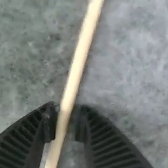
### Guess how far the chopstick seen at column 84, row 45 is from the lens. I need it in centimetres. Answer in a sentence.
Along the camera's viewing axis, the chopstick seen at column 84, row 45 is 11.6 cm out.

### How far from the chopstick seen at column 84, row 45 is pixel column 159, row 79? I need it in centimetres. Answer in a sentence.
The straight-line distance between pixel column 159, row 79 and the chopstick seen at column 84, row 45 is 3.9 cm.

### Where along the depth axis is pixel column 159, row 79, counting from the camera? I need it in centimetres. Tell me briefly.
Pixel column 159, row 79 sits 12.1 cm from the camera.

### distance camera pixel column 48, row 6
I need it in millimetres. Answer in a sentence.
Seen from the camera, pixel column 48, row 6 lies at a depth of 115 mm.

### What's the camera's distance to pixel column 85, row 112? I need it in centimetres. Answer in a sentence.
Along the camera's viewing axis, pixel column 85, row 112 is 11.8 cm out.

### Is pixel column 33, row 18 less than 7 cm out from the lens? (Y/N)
N.

